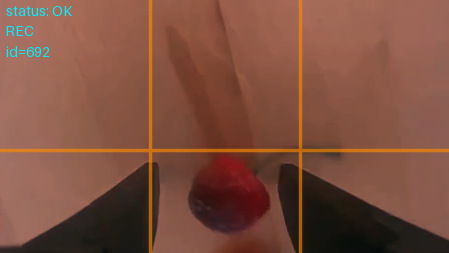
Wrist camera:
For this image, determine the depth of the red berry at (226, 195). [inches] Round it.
Approximately 4 inches.
